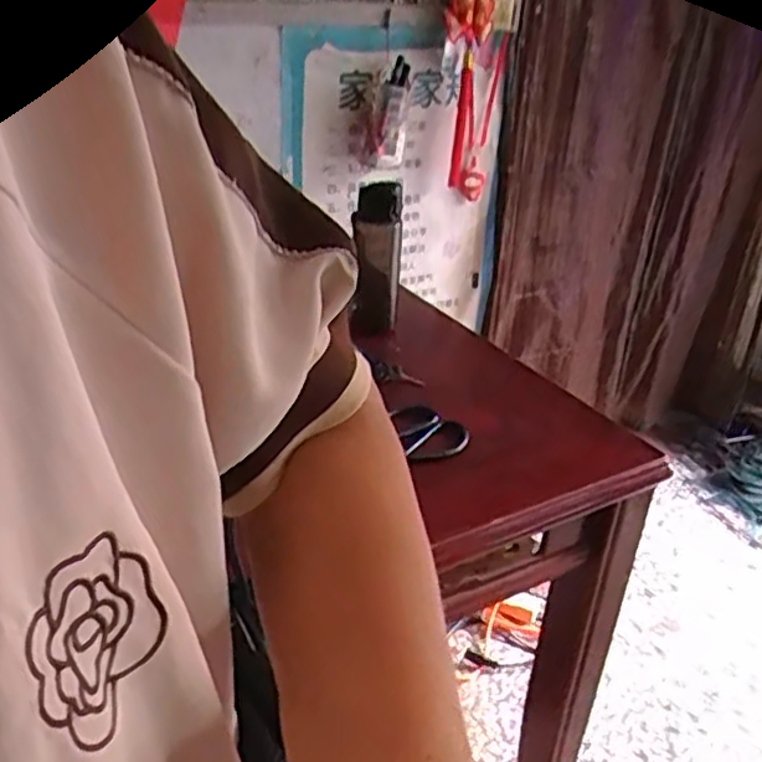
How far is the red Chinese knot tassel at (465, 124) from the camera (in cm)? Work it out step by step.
Edge pixels: (503, 34), (473, 201)
Real span ≈ 31.2 cm
Span in pixels = √((503 − 473)² + (201 − 34)²) = 170 px
Focal length ≈ 760 px
Distance = focal length × real span ÷ span in pixels = 760 × 31.2 ÷ 170 = 139.5 cm
